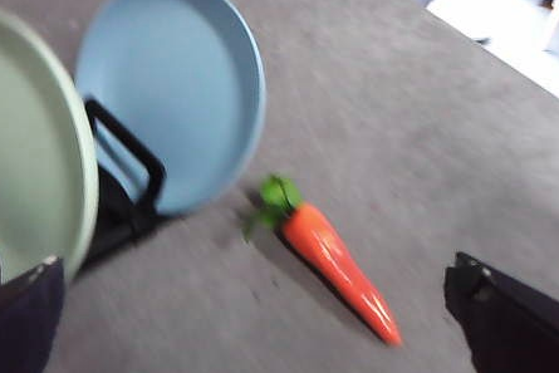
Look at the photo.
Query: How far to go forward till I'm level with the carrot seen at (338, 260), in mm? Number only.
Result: 331
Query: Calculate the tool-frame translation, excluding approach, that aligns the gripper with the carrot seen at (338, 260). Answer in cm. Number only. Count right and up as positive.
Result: (7.1, -19.2)
